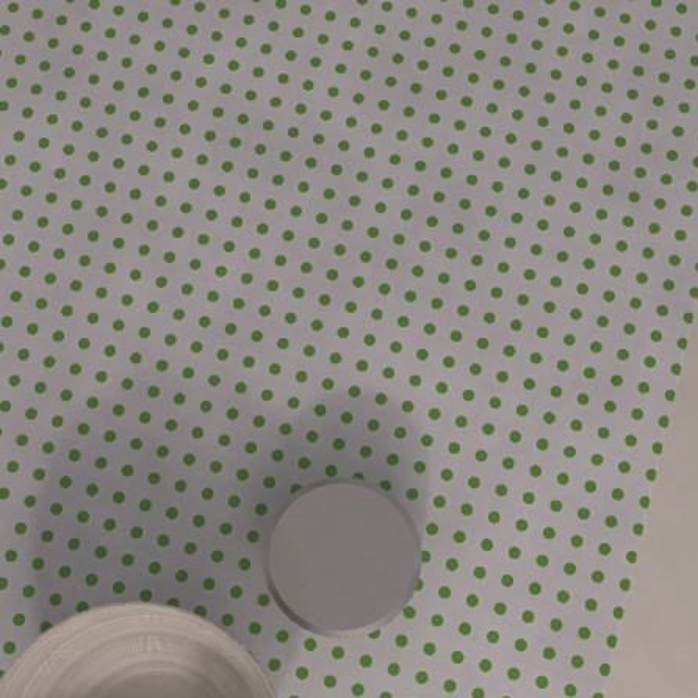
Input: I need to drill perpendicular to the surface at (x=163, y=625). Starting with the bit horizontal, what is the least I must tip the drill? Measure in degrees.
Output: 29 deg
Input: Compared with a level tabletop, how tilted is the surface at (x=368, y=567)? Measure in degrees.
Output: 0 deg
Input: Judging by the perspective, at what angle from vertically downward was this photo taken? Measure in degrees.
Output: 13 deg
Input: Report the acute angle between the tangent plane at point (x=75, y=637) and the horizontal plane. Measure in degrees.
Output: 69 deg
